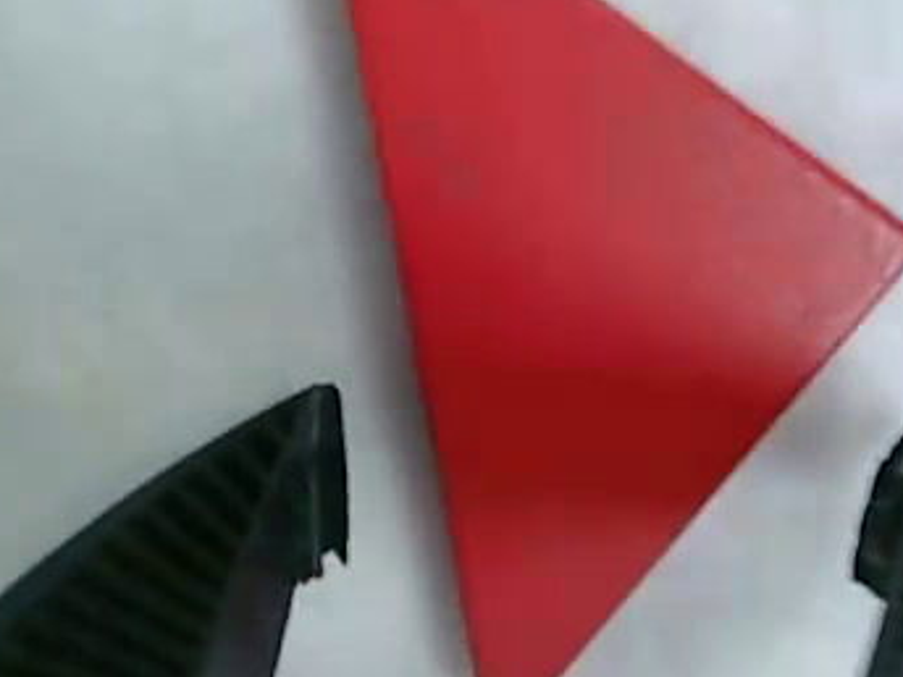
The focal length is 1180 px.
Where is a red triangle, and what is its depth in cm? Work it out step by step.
Location: (581, 216)
Endpoints: (400, 273), (853, 186)
Span in pixels = sqrt((853 - 400)**2 + (273 - 186)**2) = 461 px
True span ~ 4.3 cm
Distance = focal length * true span / span in pixels = 1180 * 4.3 / 461 = 11.0 cm
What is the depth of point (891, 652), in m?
0.088
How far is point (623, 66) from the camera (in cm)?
10.7
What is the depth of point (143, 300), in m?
0.122
